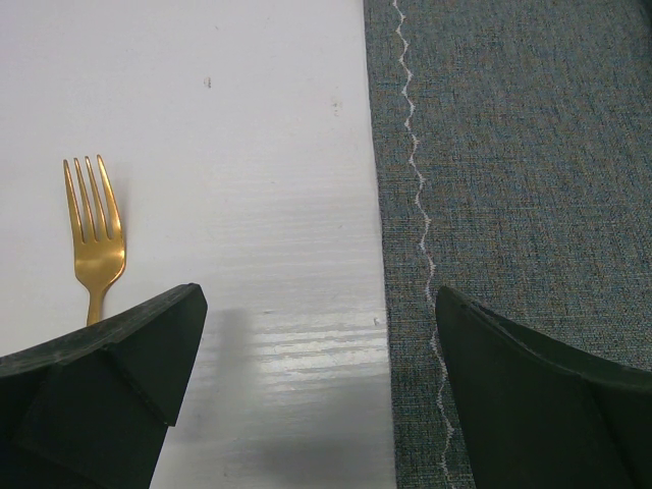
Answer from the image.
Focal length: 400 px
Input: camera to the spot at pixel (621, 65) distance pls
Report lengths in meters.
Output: I'd say 0.221 metres.
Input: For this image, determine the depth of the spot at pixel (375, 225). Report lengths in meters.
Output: I'd say 0.193 metres.
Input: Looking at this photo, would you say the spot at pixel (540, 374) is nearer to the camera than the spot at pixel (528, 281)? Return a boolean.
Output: true
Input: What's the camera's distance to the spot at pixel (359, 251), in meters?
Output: It's 0.189 metres away.
